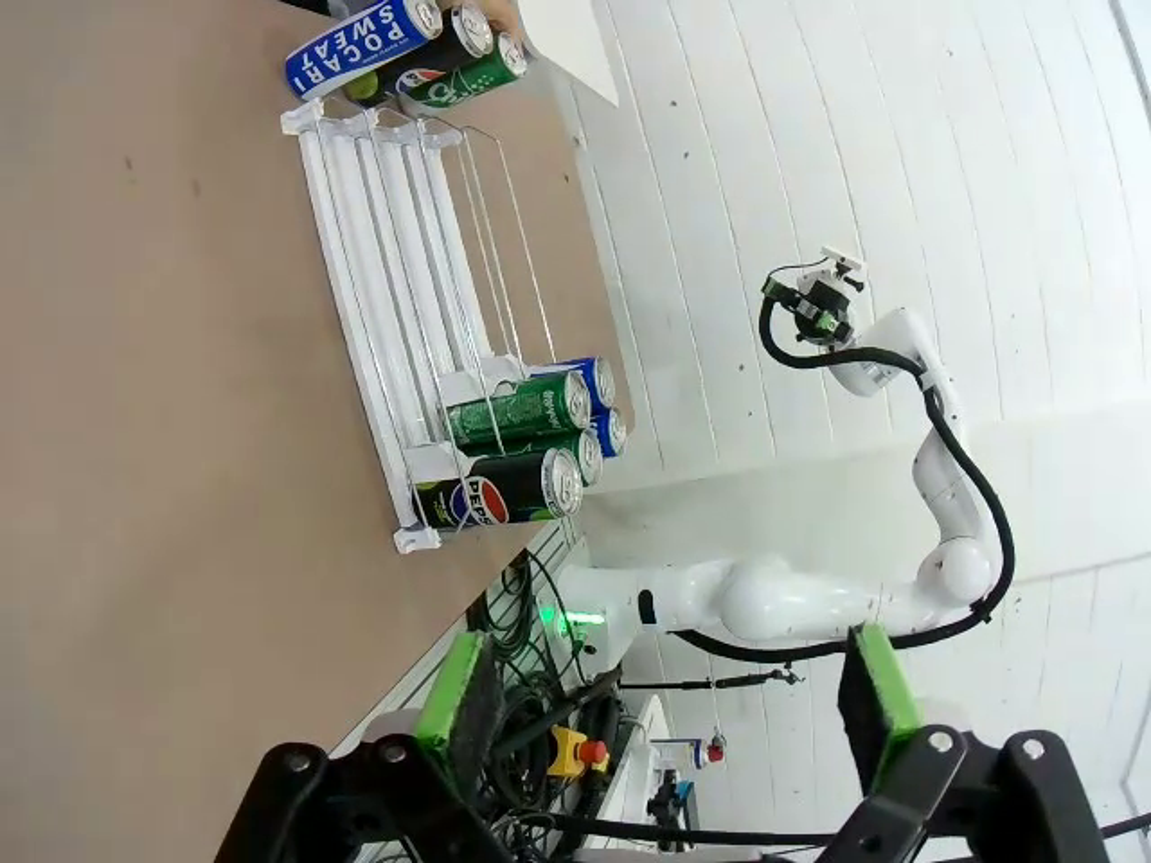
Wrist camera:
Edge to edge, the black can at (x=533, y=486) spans 5.2 centimetres.
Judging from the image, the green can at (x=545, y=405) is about 13.2 centimetres long.
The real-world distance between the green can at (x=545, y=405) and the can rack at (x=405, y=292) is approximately 16.9 centimetres.
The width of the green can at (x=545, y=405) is 4.2 centimetres.
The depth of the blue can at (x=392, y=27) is 41.0 centimetres.
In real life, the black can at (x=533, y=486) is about 13.7 centimetres long.
